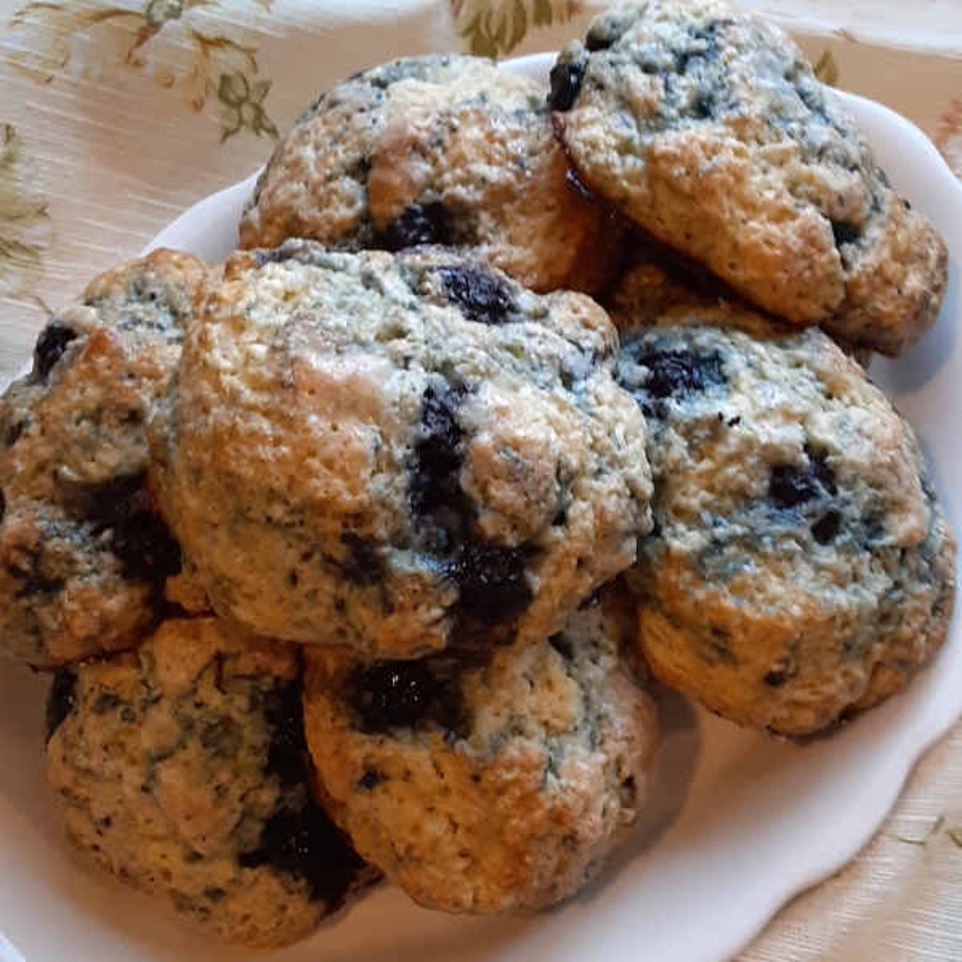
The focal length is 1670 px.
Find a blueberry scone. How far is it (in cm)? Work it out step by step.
Location: (398, 452)
Edge pixels: (157, 419), (648, 486)
Span in the image = sqrt((648 - 157)^2 + (486 - 419)^2) = 496 px
Real span ≈ 7.8 cm
Depth = focal length * real span / span in the image = 1670 * 7.8 / 496 = 26.3 cm
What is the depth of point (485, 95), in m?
0.32
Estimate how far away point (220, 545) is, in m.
0.26
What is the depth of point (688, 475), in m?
0.29
